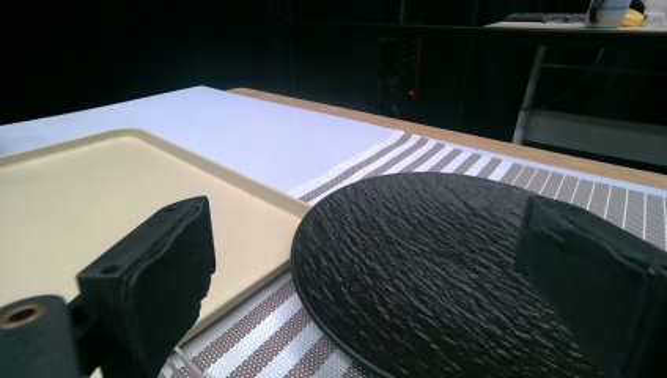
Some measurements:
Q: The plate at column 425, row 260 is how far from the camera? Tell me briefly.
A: It's about 0.228 m away.
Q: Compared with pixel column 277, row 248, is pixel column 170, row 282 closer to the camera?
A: yes
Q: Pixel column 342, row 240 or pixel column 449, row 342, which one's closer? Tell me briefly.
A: The nearer one is pixel column 449, row 342.
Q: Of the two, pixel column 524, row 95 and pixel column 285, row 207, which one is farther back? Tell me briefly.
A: I think pixel column 524, row 95.
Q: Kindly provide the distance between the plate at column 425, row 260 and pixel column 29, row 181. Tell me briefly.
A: 0.399 m
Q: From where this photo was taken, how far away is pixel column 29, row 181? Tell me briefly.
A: I'd say 0.351 m.
